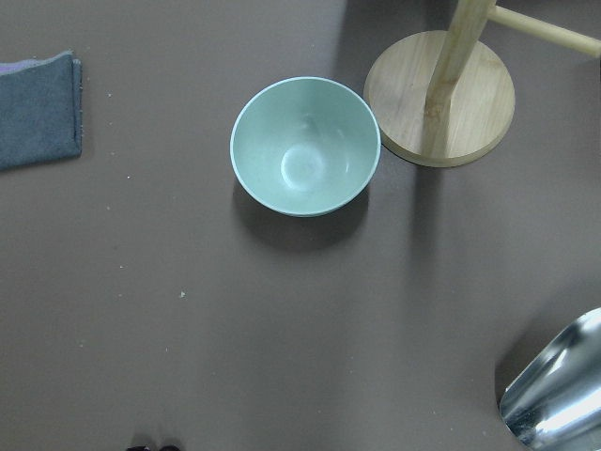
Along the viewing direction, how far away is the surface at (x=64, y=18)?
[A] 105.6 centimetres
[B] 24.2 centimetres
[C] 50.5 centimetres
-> C
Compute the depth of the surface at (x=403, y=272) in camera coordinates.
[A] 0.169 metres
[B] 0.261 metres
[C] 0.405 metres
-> C
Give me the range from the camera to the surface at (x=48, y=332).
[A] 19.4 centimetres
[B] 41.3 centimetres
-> B
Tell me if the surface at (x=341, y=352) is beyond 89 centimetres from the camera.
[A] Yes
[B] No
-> B
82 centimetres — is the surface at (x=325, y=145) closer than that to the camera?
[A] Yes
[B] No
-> A
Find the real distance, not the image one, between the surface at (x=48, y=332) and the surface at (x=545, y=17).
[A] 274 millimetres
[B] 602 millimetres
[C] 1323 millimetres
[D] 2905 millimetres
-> B
